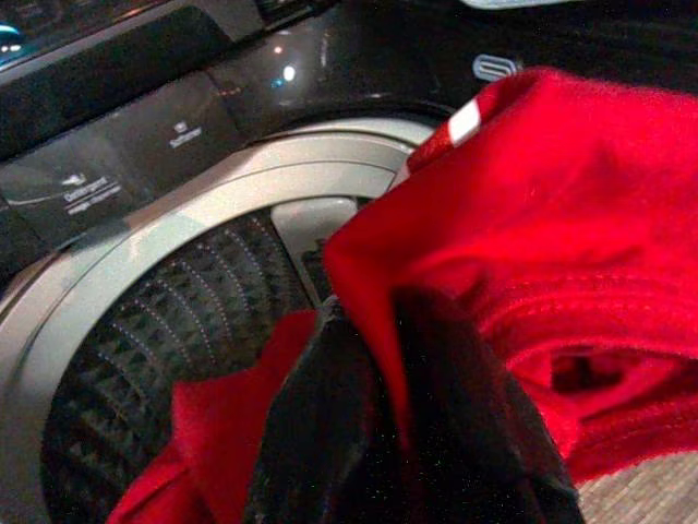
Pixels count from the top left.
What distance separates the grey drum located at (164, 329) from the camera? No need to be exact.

roughly 502 millimetres

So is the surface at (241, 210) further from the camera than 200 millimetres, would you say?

yes

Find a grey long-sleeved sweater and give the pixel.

I can't spot any grey long-sleeved sweater.

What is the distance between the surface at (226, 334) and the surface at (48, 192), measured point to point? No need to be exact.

roughly 304 millimetres

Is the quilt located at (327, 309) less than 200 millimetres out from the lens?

I can't answer that: there isn't a quilt in the photo.

